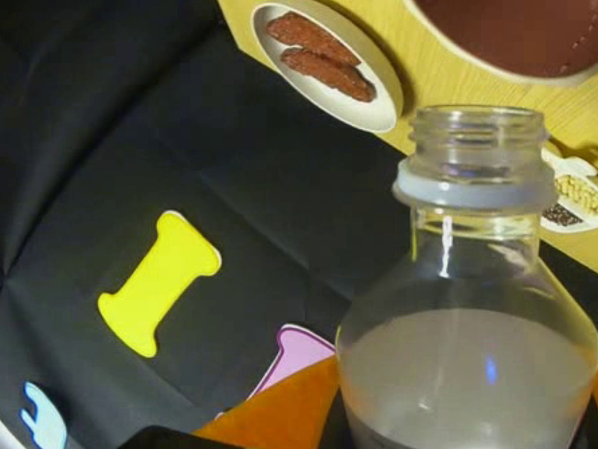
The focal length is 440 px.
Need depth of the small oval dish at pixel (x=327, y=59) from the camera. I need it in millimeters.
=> ~428 millimeters
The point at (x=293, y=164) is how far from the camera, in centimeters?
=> ~73.6 centimeters
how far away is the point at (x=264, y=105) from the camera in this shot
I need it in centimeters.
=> ~78.2 centimeters
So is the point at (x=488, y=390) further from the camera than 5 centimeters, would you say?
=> Yes
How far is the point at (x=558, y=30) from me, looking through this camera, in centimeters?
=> ~11.8 centimeters
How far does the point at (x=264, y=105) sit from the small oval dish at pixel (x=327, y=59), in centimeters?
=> ~36.9 centimeters
